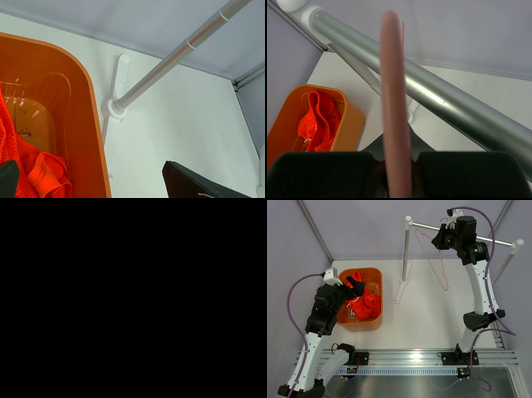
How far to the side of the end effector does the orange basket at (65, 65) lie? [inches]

1.9 to the left

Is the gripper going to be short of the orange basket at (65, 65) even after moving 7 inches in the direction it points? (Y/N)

Y

